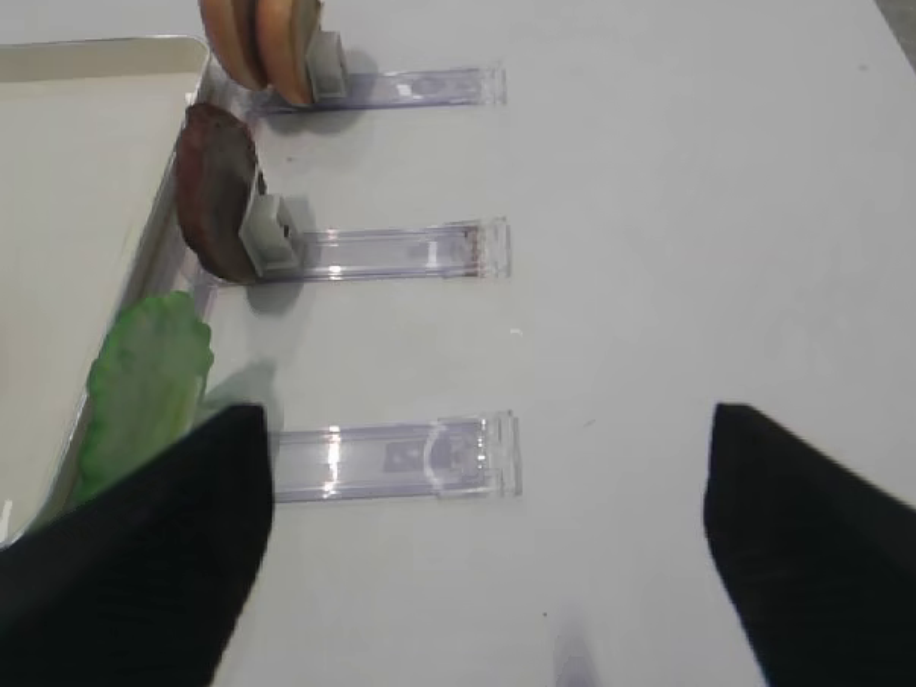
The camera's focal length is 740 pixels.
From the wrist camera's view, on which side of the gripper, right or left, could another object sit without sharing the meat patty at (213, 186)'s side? right
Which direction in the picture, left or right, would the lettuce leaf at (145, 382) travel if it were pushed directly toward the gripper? right
